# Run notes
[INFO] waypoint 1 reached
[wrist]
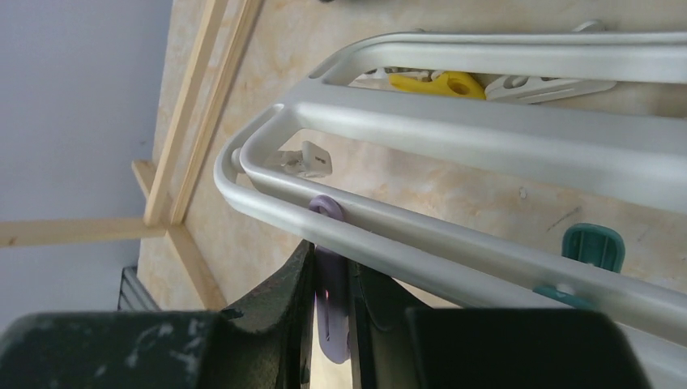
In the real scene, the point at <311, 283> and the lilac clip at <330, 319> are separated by 21 millimeters, point to point.
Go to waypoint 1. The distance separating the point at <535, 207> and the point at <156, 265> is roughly 486 millimeters.
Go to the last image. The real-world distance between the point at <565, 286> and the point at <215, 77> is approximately 346 millimeters.
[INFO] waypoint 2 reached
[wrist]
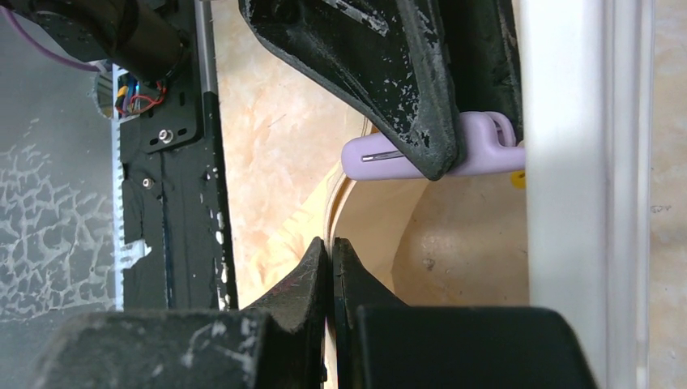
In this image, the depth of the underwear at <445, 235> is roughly 253 millimeters.
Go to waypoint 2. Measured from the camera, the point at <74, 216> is 370 millimeters away.
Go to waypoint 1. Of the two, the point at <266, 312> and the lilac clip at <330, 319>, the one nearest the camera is the point at <266, 312>.
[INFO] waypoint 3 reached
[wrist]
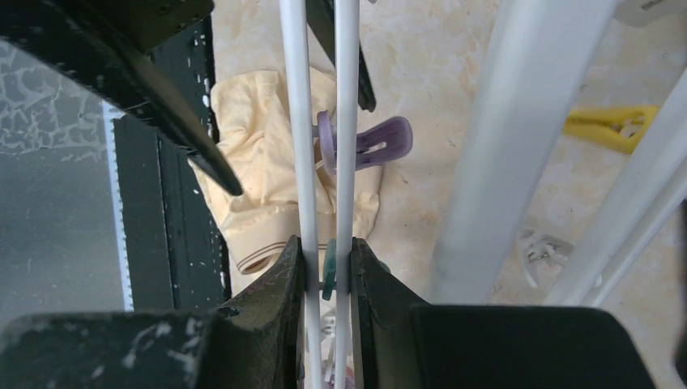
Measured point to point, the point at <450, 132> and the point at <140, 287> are 371 millimeters apart.
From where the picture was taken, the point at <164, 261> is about 382 millimeters away.
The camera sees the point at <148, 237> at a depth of 382 millimeters.
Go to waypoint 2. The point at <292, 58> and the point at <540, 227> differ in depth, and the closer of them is the point at <540, 227>.
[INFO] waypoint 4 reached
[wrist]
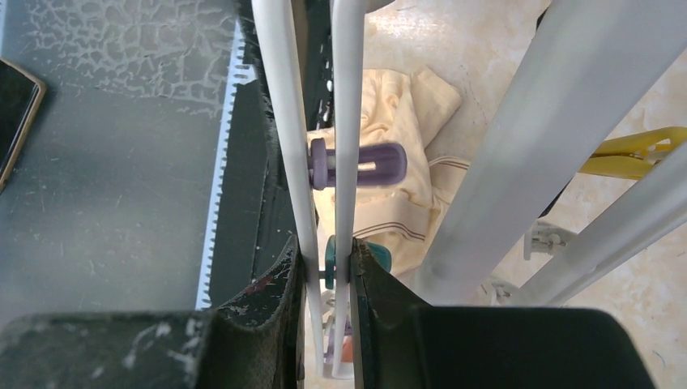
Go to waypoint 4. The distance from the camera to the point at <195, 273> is 425 millimeters.
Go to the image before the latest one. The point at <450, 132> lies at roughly 317 millimeters from the camera.
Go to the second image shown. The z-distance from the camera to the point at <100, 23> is 268 millimeters.
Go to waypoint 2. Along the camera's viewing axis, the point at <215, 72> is 352 millimeters out.
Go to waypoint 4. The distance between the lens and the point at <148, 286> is 437 millimeters.
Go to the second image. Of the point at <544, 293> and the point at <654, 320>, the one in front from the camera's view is the point at <544, 293>.
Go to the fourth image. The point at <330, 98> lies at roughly 391 millimeters from the camera.
